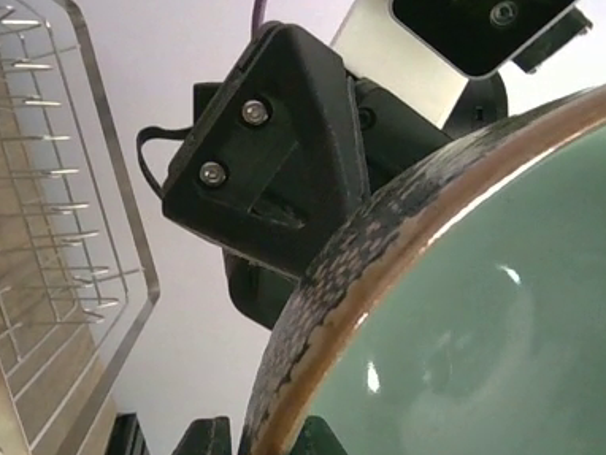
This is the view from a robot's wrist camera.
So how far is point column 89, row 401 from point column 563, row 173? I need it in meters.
0.346 m.

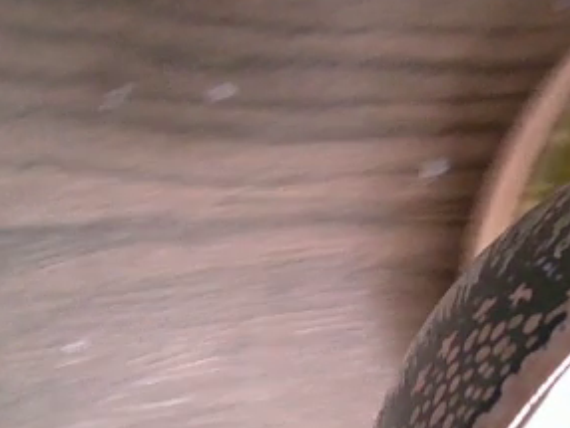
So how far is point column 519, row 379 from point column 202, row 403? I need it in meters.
0.166 m.

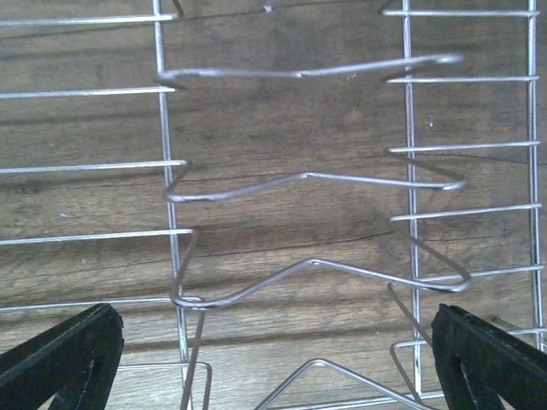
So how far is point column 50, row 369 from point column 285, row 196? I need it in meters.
0.127 m.

